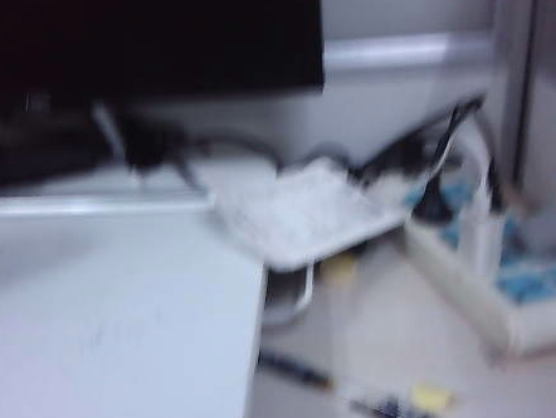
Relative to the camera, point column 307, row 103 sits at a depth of 64.0 cm.
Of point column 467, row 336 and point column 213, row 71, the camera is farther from point column 213, row 71.
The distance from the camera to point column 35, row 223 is 51.5 cm.
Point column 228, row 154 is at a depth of 65.2 cm.
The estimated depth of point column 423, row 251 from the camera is 49.8 cm.
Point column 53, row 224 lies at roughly 50.9 cm from the camera.
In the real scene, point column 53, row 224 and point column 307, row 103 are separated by 29.8 cm, point to point.
